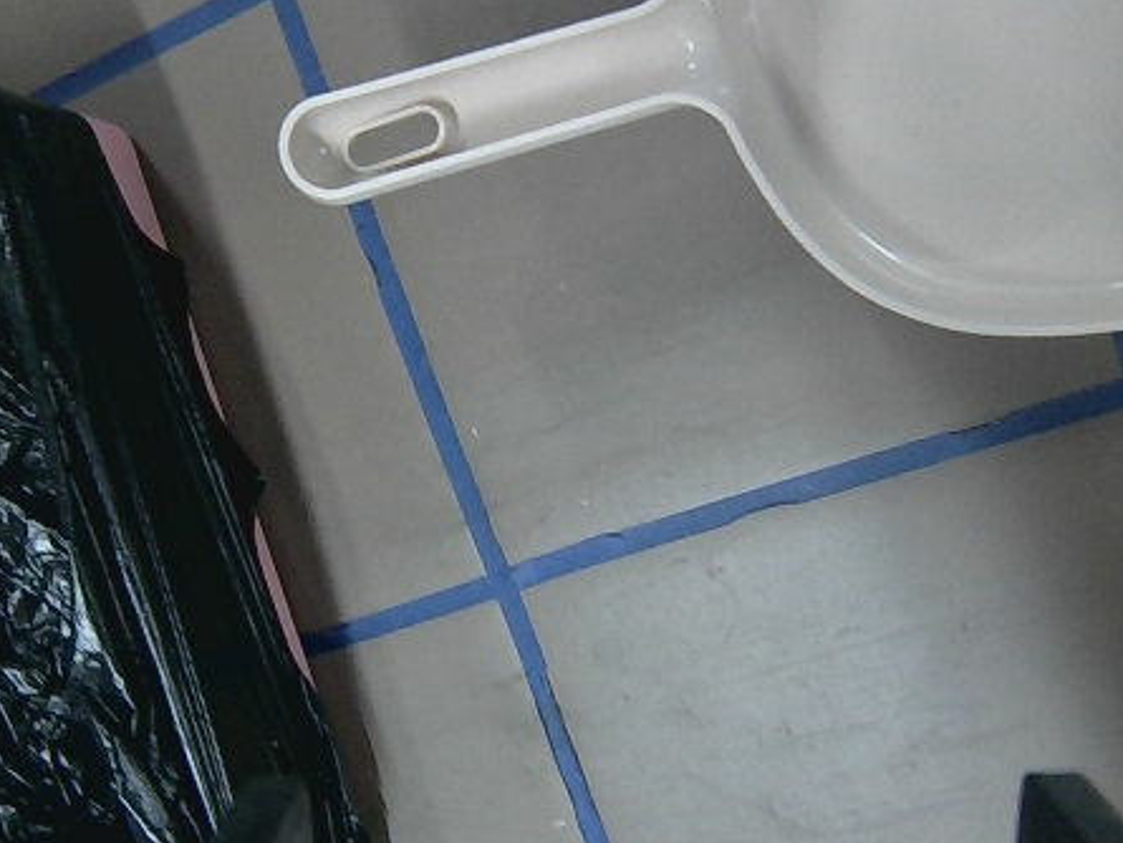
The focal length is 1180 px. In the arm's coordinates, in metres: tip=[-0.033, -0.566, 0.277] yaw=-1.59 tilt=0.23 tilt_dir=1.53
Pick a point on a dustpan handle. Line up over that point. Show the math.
Dustpan handle: pixel (435, 122)
Where the gripper would land: (807, 454)
Gap right in the picture: about -0.103 m
Gap up in the picture: about 0.110 m
Picture right, in the arm's axes = (cos(yaw), sin(yaw)) = (cos(-1.59), sin(-1.59)) = (-0.019, -1.000)
Picture up, in the arm's axes = (-sin(yaw), cos(yaw)) = (1.000, -0.019)
Move = gap right * picture right + gap up * picture up = -0.103 * (-0.019, -1.000) + 0.110 * (1.000, -0.019) = (0.112, 0.101) m
Goal = tip + move = (-0.033, -0.566) + (0.112, 0.101) = (0.079, -0.465) m
Distance to move = sqrt(0.112^2 + 0.101^2) = 0.151 m
Lined up to begin with (within 0.02 m)? 0.151 >= 0.02, so no
